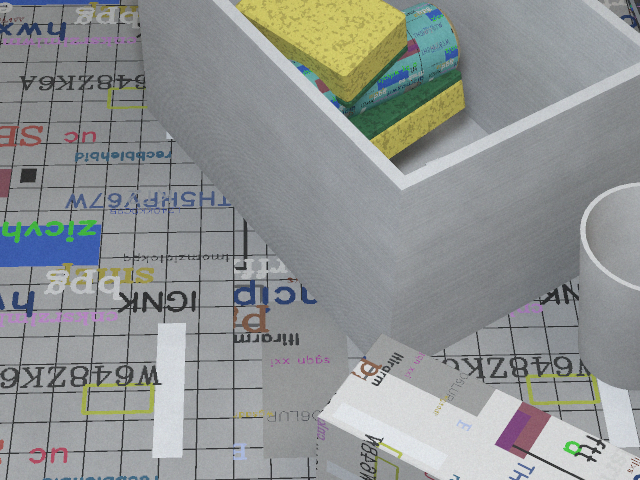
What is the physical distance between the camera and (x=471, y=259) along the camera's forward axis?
92.1 centimetres

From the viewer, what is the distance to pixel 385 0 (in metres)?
1.151

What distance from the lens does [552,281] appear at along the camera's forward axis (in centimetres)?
100.1

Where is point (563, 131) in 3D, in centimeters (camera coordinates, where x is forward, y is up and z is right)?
(89.0, 6.3, 14.2)

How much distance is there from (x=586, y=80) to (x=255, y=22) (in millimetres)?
216

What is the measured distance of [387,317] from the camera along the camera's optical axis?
915 millimetres

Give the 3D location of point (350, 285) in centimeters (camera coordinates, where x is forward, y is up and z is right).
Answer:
(94.2, -2.8, 1.9)

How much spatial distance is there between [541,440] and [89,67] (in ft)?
1.617

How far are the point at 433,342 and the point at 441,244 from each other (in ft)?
0.304

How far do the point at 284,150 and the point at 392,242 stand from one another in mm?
113

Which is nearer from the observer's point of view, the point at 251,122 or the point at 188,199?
the point at 251,122

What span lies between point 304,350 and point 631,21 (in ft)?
1.378

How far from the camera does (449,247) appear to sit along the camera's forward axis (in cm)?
89.8

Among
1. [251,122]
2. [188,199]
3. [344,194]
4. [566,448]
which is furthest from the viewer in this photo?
[188,199]

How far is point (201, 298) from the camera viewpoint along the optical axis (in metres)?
0.999

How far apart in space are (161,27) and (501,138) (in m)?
0.284

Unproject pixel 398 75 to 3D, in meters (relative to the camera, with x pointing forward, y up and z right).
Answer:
(1.004, 0.108, 0.052)

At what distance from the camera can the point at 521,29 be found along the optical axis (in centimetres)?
101.4

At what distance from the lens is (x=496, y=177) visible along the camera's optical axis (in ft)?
2.883

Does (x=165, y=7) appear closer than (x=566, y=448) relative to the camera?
No

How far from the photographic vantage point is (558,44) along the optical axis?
0.986 metres

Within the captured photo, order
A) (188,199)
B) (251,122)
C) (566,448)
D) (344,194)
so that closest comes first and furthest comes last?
(566,448) < (344,194) < (251,122) < (188,199)

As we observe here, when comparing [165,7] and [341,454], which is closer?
[341,454]
